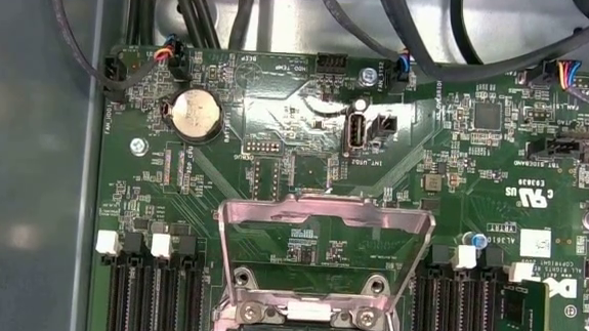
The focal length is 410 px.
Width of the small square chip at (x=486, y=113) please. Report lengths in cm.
1.1 centimeters.
